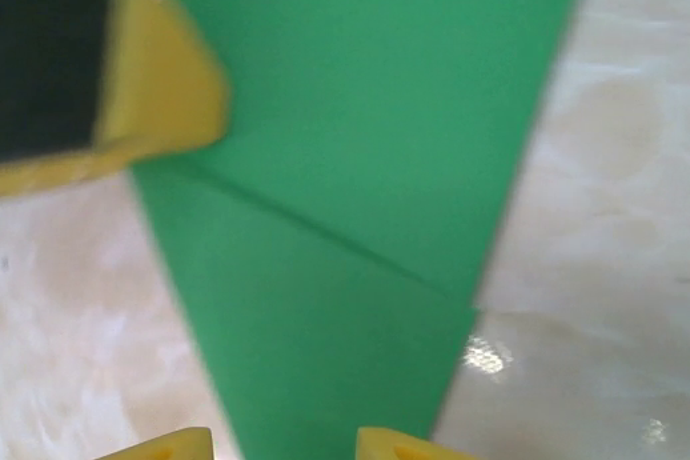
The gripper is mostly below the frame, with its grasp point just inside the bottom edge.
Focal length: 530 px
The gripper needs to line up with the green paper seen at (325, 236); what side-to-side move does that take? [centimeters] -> Right 1.2 cm
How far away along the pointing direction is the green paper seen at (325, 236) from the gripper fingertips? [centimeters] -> 6.5 cm
